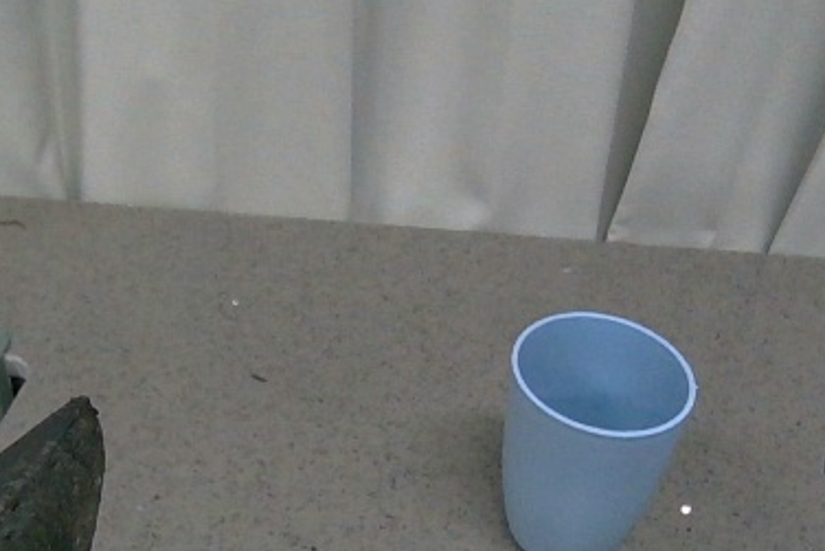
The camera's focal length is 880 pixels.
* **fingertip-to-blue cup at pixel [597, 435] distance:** 0.252 m
